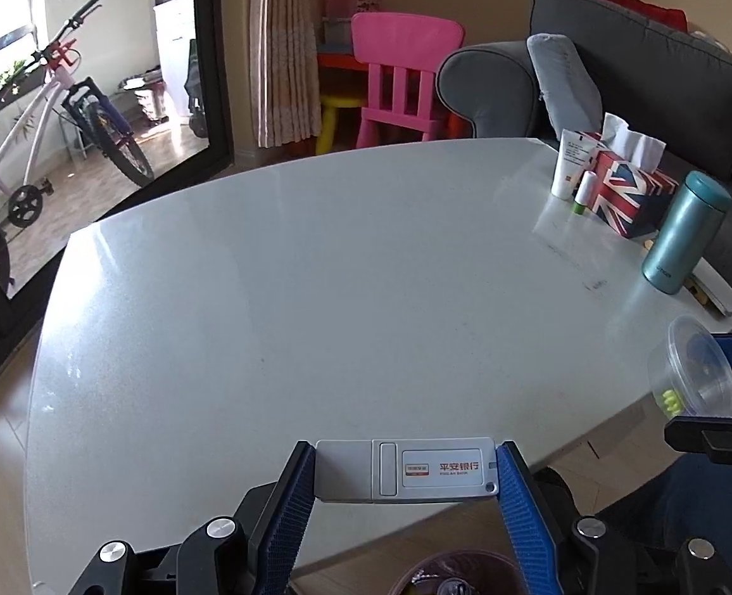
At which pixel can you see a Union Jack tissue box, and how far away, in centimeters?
(631,191), 43.9 centimeters

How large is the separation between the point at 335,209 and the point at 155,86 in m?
2.30

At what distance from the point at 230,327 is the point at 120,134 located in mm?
1532

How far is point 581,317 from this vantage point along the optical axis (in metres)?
0.36

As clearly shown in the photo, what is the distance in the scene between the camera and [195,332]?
1.136 feet

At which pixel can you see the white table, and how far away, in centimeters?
[308, 282], 39.1 centimeters

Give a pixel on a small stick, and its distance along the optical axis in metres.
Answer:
(584, 192), 0.487 metres

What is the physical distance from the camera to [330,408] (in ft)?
0.95

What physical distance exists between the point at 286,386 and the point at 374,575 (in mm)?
473

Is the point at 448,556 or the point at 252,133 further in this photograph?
the point at 252,133

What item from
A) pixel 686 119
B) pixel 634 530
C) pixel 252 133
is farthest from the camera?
pixel 252 133

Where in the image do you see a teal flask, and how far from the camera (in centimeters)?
(684,233), 34.2 centimeters

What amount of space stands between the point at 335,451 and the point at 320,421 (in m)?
0.17

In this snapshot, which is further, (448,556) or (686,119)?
(686,119)

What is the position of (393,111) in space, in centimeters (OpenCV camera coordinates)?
(7.9, -64.8, 123.7)

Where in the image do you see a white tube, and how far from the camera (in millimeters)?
[574,163], 493 millimeters

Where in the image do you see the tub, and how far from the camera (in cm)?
(692,376), 12.5 cm

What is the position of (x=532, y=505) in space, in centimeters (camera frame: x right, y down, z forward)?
(3.7, 4.6, 7.2)

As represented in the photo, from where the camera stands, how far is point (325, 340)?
1.111 feet

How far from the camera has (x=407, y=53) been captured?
41.92 inches

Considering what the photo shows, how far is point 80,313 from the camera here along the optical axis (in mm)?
371

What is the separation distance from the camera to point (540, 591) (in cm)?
5.6

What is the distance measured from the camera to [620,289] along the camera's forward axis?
39.6 cm
